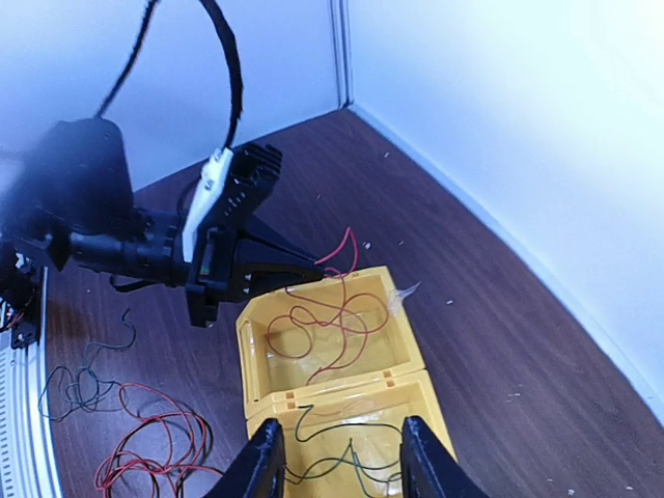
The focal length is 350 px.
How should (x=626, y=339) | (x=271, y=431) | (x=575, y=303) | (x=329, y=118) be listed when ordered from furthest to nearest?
(x=329, y=118), (x=575, y=303), (x=626, y=339), (x=271, y=431)

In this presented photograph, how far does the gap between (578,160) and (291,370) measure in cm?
41.7

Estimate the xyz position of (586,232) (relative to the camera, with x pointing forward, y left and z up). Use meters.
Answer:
(0.365, -0.313, 0.017)

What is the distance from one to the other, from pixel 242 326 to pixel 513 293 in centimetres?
34.3

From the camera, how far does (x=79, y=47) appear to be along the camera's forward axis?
42.5 centimetres

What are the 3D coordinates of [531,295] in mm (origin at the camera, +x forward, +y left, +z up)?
(419, -260, -65)

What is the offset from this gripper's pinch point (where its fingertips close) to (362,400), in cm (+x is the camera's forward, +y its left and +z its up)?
(20.6, -2.1, -8.5)

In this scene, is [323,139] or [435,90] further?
[323,139]

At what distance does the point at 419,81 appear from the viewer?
54.2cm

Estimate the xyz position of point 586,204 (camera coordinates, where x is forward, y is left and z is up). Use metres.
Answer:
(0.352, -0.303, 0.051)

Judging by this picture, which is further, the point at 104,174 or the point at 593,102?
the point at 593,102

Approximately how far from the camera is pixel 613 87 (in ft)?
0.841

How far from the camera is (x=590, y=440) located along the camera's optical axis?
28.8cm

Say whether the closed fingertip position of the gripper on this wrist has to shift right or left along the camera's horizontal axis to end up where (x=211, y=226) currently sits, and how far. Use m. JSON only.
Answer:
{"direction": "left", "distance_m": 0.084}

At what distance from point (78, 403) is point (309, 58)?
75.5 cm

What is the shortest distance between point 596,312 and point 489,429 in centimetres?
22.8

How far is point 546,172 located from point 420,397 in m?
0.319

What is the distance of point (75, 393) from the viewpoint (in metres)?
0.359

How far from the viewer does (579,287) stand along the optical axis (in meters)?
0.406

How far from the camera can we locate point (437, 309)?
420mm

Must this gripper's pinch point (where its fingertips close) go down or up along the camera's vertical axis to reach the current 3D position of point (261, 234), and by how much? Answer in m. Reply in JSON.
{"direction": "up", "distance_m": 0.063}

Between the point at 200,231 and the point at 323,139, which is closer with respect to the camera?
the point at 200,231

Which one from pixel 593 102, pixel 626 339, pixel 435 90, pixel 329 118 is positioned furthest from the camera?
pixel 329 118

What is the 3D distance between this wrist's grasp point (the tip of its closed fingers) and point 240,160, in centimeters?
14.8

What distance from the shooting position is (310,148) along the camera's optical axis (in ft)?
2.126

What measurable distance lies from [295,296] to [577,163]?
0.361 metres

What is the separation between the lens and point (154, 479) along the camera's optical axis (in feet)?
0.975
